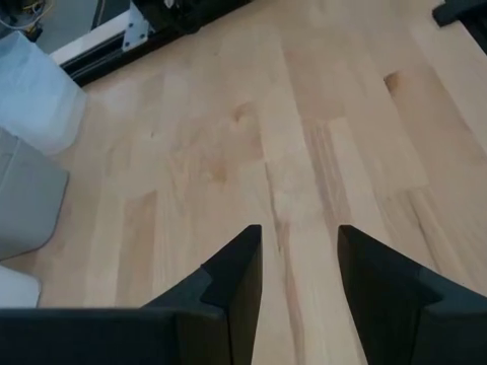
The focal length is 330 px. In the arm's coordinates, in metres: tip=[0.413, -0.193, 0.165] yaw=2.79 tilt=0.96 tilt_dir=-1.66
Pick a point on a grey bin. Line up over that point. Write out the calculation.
Grey bin: at (0, 226)
Going straight down, the gripper lands at: (365, 326)
Offset right in the picture ~ -0.391 m
Offset up in the picture ~ 0.119 m
Picture right, in the arm's axes = (cos(yaw), sin(yaw)) = (cos(2.79), sin(2.79)) = (-0.939, 0.344)
Picture up, in the arm's axes = (-sin(yaw), cos(yaw)) = (-0.344, -0.939)
Move = offset right * picture right + offset up * picture up = -0.391 * (-0.939, 0.344) + 0.119 * (-0.344, -0.939) = (0.326, -0.246) m
Target = tip + move = (0.413, -0.193) + (0.326, -0.246) = (0.739, -0.439) m
Distance to move = sqrt(0.326**2 + (-0.246)**2) = 0.408 m
Lined up to begin with (within 0.02 m)? 0.408 >= 0.02, so no
